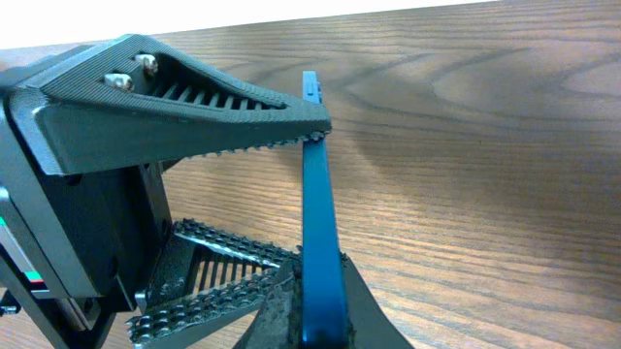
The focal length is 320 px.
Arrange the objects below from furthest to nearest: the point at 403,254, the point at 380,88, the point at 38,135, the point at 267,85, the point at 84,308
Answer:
1. the point at 267,85
2. the point at 380,88
3. the point at 403,254
4. the point at 84,308
5. the point at 38,135

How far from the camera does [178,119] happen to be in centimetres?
8.0

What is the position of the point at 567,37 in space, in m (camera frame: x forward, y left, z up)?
(0.294, -0.245, 0.128)

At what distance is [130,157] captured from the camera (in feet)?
0.26

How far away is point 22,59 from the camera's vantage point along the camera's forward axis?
0.54m

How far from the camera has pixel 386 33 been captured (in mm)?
350

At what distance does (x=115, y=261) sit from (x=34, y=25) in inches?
23.23

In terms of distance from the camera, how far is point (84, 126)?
7.1cm

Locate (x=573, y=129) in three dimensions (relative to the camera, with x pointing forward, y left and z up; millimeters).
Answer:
(266, -227, 37)

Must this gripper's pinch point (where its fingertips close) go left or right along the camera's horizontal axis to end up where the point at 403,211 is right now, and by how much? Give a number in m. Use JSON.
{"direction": "right", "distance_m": 0.086}

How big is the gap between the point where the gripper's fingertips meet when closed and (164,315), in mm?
69

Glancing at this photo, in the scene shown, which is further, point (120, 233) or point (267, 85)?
point (267, 85)

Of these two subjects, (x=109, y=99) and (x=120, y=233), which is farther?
(x=120, y=233)

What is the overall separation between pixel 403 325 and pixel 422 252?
0.06m

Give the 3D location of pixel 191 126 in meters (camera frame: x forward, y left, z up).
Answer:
(0.082, 0.030, 0.012)

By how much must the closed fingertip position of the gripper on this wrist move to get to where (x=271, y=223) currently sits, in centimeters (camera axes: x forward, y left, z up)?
(21.9, 3.6, -1.5)

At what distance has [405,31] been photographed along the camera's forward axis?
34.5 cm

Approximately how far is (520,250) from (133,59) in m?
0.29

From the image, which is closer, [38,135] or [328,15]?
[38,135]

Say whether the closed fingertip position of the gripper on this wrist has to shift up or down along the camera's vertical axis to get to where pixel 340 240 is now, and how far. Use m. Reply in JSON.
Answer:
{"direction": "down", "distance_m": 0.027}

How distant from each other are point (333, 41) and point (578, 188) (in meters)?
0.28

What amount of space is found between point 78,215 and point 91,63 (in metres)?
0.04

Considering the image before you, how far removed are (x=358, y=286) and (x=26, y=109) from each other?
8.3 cm

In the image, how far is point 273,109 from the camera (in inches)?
4.10

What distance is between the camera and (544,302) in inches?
9.15

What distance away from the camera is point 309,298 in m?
0.07

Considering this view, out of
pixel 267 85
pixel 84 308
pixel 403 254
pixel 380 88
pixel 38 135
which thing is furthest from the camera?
pixel 267 85
